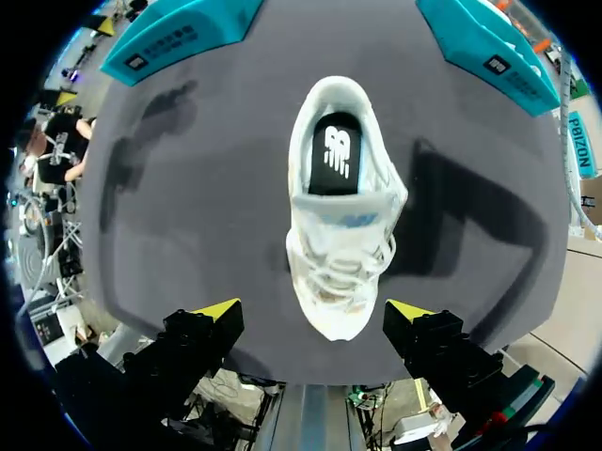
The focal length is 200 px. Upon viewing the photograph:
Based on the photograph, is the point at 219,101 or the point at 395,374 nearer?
the point at 219,101

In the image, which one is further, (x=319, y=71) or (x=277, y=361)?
(x=277, y=361)

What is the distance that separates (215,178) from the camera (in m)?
0.255

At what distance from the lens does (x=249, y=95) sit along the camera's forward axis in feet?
0.792

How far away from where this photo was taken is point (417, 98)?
0.233m

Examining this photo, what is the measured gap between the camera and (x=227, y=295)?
270 millimetres

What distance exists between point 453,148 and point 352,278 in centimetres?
26.6

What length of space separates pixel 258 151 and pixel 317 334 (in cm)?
27.7

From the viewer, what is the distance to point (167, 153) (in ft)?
0.832

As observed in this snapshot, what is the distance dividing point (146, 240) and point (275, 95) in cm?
33.6

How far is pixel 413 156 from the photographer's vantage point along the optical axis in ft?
0.799

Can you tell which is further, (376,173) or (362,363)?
(362,363)

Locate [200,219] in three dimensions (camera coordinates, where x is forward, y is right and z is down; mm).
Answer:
(261, -169, -18)

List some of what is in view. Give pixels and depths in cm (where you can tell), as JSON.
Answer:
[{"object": "dark insole", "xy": [335, 151], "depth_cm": 20.8}, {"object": "tongue", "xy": [341, 220]}]

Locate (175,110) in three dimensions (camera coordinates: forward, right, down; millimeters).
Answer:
(245, -255, -222)

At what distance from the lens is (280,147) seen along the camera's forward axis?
24.9cm

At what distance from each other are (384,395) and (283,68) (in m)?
1.283

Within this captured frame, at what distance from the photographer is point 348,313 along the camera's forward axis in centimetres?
19.4
